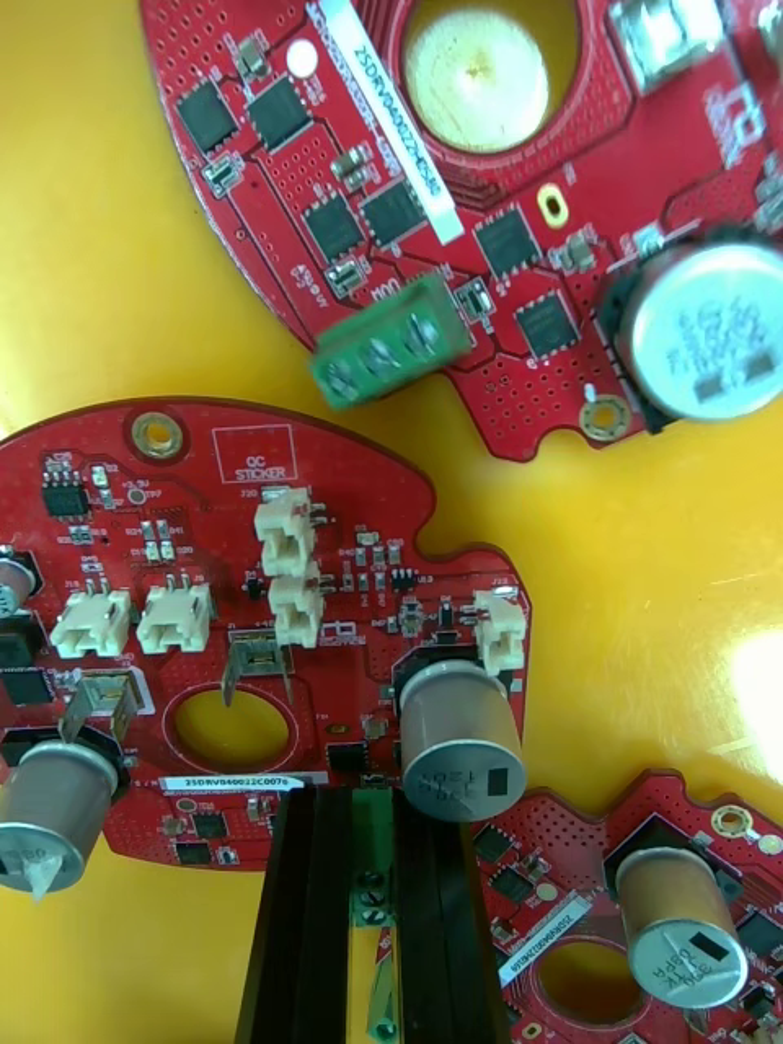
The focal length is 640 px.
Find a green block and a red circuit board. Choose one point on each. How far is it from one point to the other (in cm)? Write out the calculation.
Green block: pixel (420, 328), depth ≈ 6.7 cm
Red circuit board: pixel (705, 147), depth ≈ 6.7 cm
Difference across the image ≈ 3.6 cm
Depth difference = 6.7 - 6.7 = 0.0 cm
Straight-line distance = sqrt(difference across the image^2 + depth difference^2) = sqrt(3.6^2 + 0.0^2) = 3.6 cm
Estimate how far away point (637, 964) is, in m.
0.092
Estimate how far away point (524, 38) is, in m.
0.069
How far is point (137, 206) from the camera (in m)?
0.081
